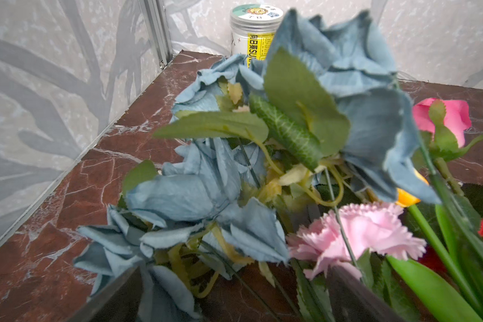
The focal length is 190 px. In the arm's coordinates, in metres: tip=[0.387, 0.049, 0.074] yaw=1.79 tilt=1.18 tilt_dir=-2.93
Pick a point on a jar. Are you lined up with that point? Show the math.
Jar: pixel (253, 26)
Going straight down, the gripper lands at: (233, 298)
Offset right in the picture ≈ 0.028 m
Offset up in the picture ≈ 0.288 m
Picture right, in the arm's axes = (cos(yaw), sin(yaw)) = (cos(1.79), sin(1.79)) = (-0.217, 0.976)
Picture up, in the arm's axes = (-sin(yaw), cos(yaw)) = (-0.976, -0.217)
Move = offset right × picture right + offset up × picture up = 0.028 × (-0.217, 0.976) + 0.288 × (-0.976, -0.217) = (-0.287, -0.035) m
New position = tip + move = (0.387, 0.049) + (-0.287, -0.035) = (0.100, 0.014) m
Distance to move = √((-0.287)² + (-0.035)²) = 0.289 m
Lined up (within 0.02 m)? 0.289 ≥ 0.02, so no
